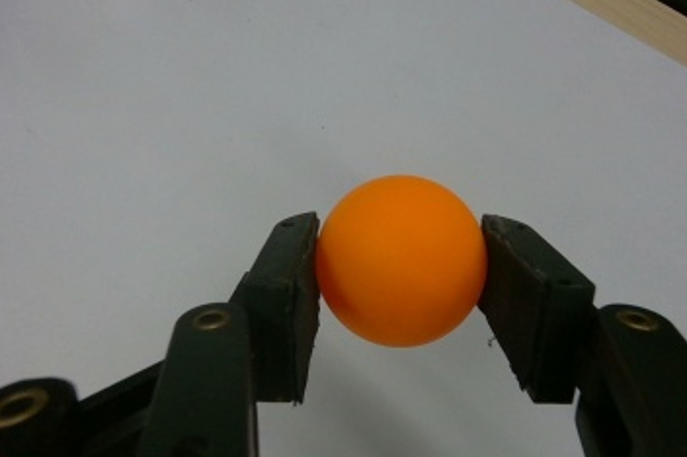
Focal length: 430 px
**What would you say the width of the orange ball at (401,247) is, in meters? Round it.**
0.04 meters

